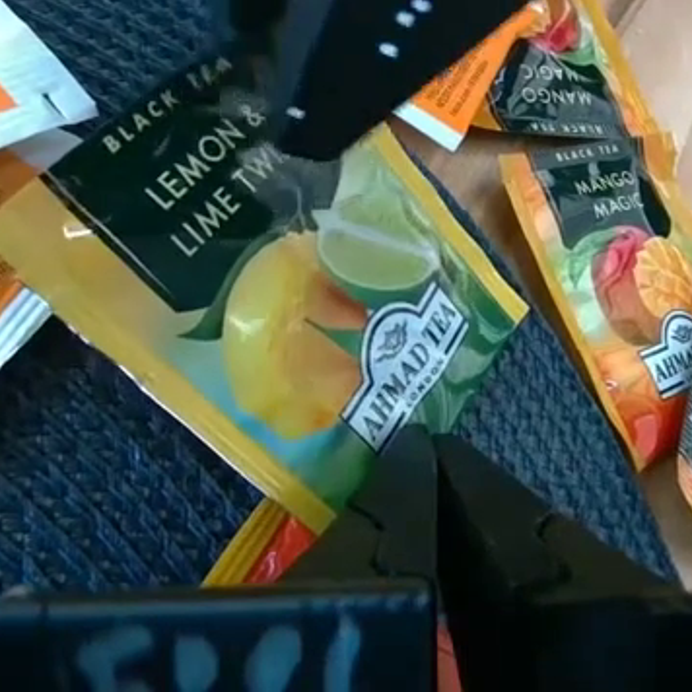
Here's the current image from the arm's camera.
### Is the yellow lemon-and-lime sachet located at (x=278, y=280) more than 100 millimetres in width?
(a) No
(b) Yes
(a)

